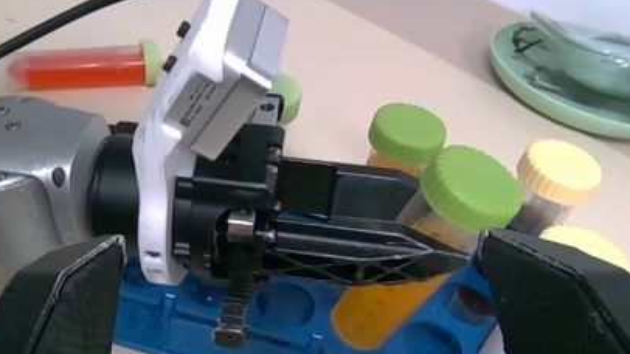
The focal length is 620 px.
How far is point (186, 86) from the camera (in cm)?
17.2
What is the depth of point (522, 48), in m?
0.597
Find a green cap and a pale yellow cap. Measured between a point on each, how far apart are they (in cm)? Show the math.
Green cap: pixel (467, 187), depth ≈ 20.7 cm
Pale yellow cap: pixel (557, 170), depth ≈ 26.9 cm
Gap in the image plane ≈ 6.2 cm
Depth gap = 26.9 - 20.7 = 6.2 cm
Straight-line distance = sqrt(gap in the image plane^2 + depth gap^2) = sqrt(6.2^2 + 6.2^2) = 8.8 cm
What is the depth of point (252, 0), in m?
0.179
